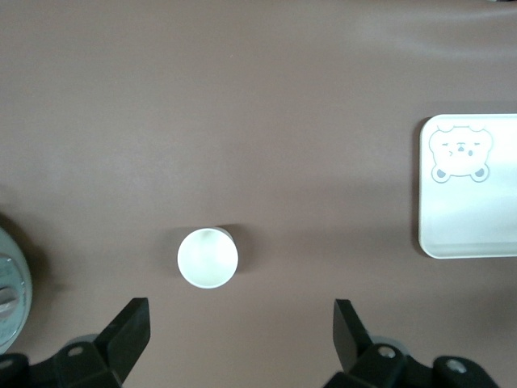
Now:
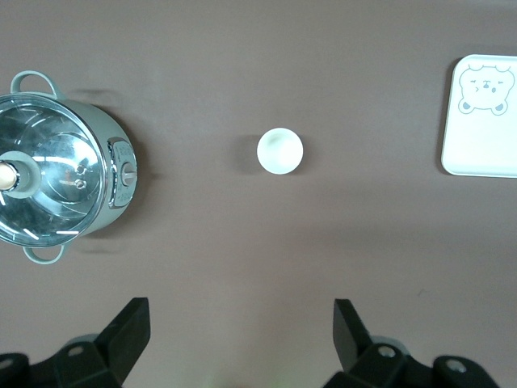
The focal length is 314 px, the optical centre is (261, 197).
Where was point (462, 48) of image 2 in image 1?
[427, 107]
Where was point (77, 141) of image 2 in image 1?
out of view
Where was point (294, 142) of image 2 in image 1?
[226, 245]
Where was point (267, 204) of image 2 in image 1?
[207, 311]
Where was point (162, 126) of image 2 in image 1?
[65, 224]
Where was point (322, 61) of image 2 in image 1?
[261, 132]
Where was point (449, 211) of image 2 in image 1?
[436, 301]
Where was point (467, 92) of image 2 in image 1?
[439, 157]
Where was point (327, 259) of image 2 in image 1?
[290, 375]
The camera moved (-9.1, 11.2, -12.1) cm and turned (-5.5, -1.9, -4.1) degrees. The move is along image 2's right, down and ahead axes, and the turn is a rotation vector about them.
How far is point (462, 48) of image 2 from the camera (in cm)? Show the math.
Match in image 1: (427, 107)
Lens distortion: small
Without the rotation = (427, 107) rotated by (5.5, 1.9, 4.1) degrees = (454, 85)
Shift in y = 85 - 48 = 37 px
Pixels from centre = 85 - 197 = -112 px
Depth = (focal length · move down - pixels from centre · move ahead) / shift = (314 · 11.2 - (-112) · (-12.1)) / 37 = (3516.8 - 1355.2) / 37 = 2161.6 / 37 = 58.4 cm
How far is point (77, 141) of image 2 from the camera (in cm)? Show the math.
Match in image 1: out of view, so can't triangulate
Depth by eye ≈ 53.4 cm
